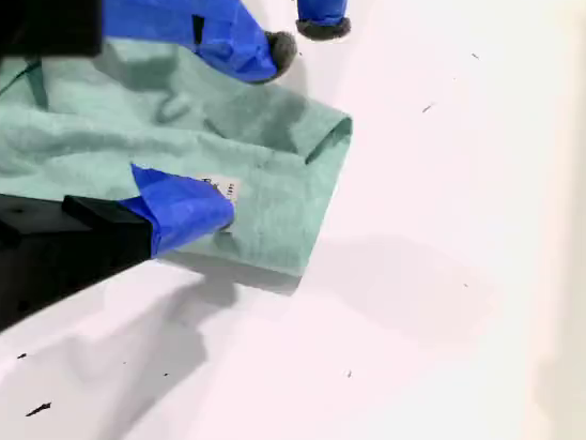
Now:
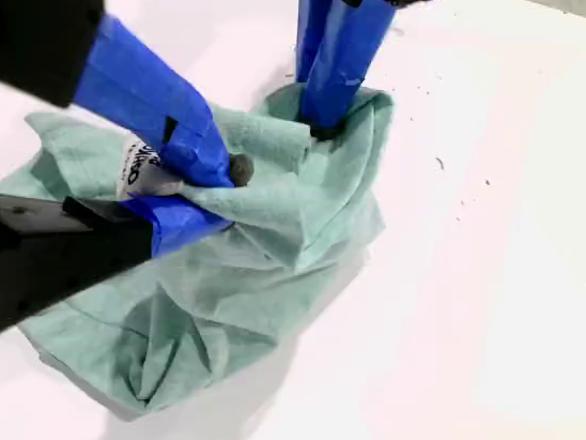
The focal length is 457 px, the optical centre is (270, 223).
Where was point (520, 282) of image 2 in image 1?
[374, 129]
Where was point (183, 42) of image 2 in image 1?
out of view
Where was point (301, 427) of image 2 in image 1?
[126, 288]
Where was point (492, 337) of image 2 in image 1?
[336, 187]
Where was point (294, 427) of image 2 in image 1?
[119, 288]
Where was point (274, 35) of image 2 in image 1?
out of view
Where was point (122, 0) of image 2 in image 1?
out of view
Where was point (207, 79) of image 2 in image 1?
out of view
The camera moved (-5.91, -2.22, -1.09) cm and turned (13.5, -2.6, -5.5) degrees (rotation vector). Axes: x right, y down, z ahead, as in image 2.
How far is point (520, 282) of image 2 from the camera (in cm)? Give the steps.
In image 1: (374, 129)
Lens distortion: too large to triangulate
Depth by eye ≈ 21.8 cm
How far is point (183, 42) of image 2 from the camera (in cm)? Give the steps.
In image 1: out of view, so can't triangulate
Depth by eye ≈ 30.8 cm
